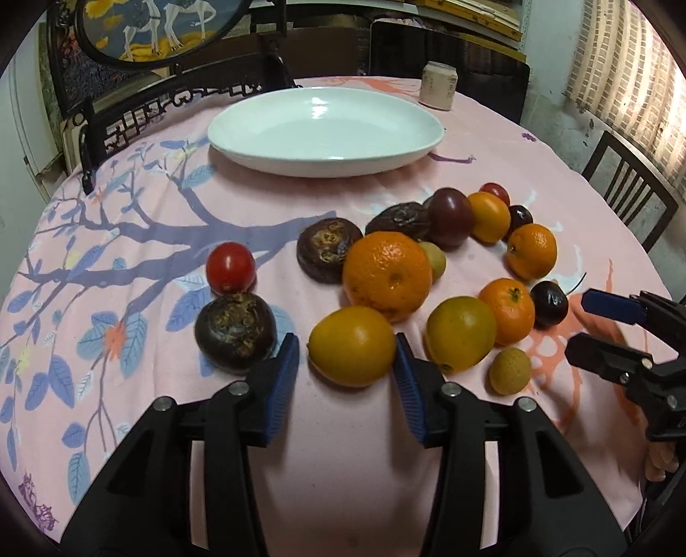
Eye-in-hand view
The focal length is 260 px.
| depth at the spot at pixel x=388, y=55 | 196.4 centimeters |
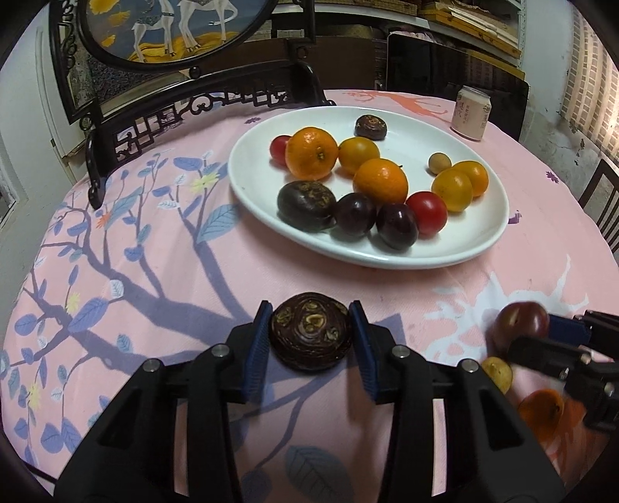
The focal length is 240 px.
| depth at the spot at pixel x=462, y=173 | 16.1 centimeters |
